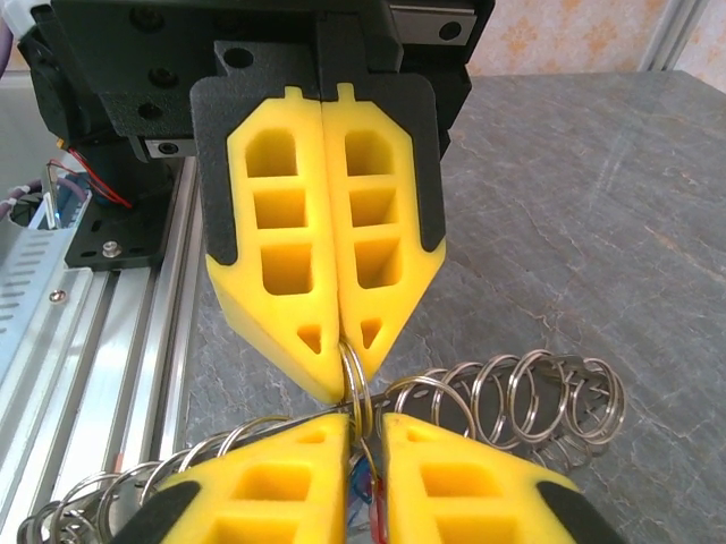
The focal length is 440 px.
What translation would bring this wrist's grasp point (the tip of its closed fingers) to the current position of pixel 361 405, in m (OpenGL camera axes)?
(-0.002, 0.005, -0.003)

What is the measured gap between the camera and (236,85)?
0.091 metres

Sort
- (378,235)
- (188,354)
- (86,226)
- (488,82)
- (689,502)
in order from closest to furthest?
(378,235), (689,502), (188,354), (86,226), (488,82)

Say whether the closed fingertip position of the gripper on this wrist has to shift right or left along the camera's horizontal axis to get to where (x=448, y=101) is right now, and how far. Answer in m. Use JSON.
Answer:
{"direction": "right", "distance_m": 0.025}

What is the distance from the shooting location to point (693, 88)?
2.111 ft

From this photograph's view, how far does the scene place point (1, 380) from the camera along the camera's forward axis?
26.7 centimetres

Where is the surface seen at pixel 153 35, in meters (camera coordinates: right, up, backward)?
(-0.046, 0.050, -0.094)

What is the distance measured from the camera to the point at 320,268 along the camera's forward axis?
0.090 m

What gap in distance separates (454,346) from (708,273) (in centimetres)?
23.2

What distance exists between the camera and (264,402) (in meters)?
0.263

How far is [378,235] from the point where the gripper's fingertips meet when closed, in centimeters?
4.2

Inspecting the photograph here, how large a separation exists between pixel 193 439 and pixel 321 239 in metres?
0.206

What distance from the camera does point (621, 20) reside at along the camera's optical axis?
696mm

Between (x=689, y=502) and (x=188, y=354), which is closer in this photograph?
(x=689, y=502)

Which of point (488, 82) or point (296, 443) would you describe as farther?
point (488, 82)

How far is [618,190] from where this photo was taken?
44.0 centimetres

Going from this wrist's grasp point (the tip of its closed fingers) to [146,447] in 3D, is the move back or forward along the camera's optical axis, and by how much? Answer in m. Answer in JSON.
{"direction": "forward", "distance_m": 0.150}

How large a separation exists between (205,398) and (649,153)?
20.54 inches

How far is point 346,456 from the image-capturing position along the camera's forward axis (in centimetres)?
7.8

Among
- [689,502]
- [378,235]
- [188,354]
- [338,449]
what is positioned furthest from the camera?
[188,354]

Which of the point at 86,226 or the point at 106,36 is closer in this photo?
the point at 106,36

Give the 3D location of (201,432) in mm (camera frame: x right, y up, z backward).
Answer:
(-94, -93, -249)

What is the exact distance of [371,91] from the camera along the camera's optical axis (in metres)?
0.097

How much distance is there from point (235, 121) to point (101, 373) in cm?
25.1

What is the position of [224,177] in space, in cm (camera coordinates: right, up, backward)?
(-2.8, 1.8, -8.8)

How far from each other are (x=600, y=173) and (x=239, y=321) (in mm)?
470
